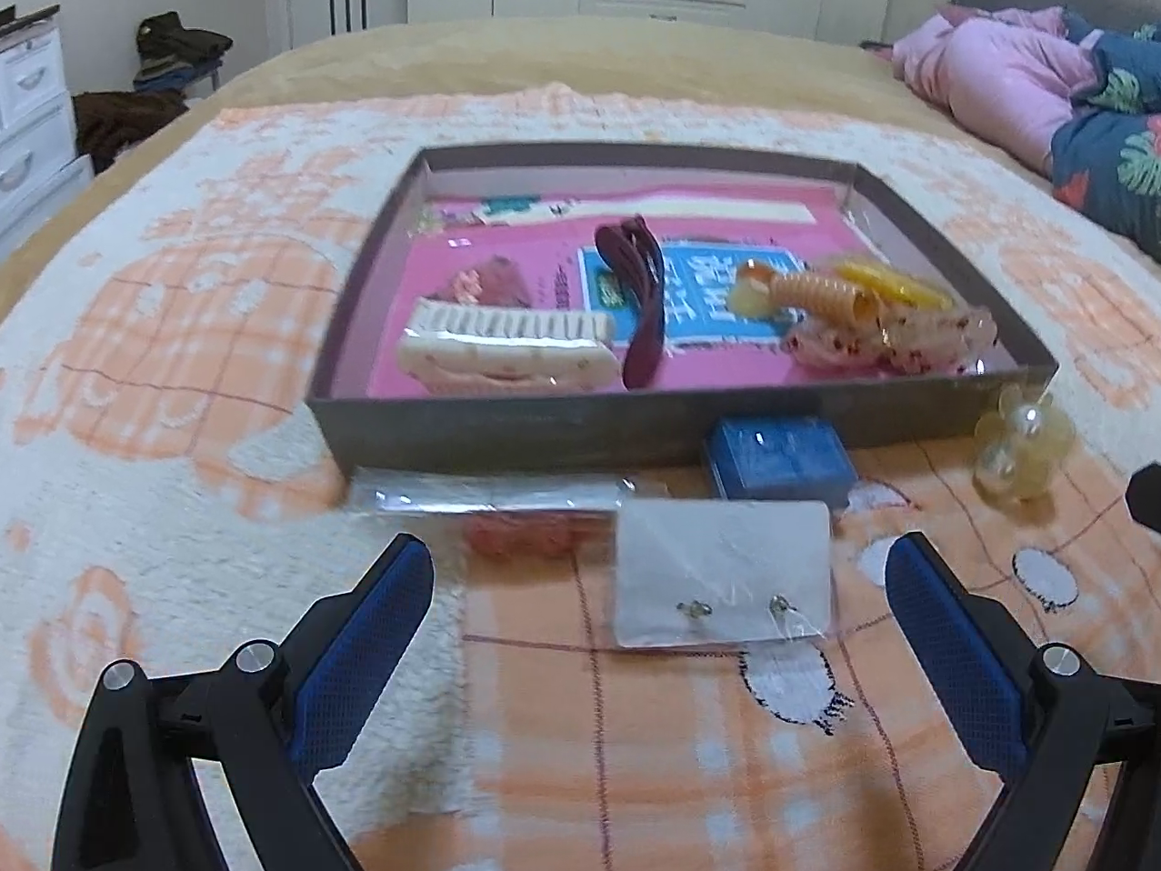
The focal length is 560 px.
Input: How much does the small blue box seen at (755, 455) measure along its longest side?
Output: around 48 mm
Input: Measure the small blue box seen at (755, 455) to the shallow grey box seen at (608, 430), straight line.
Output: around 45 mm
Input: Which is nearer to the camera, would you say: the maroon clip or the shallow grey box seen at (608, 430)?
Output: the shallow grey box
